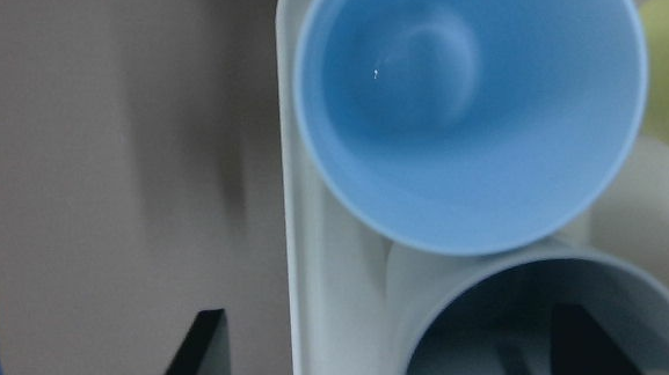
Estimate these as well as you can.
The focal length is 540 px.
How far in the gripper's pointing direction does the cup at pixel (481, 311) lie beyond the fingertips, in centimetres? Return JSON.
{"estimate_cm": 4.7}
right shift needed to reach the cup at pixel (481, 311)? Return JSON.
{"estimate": true}
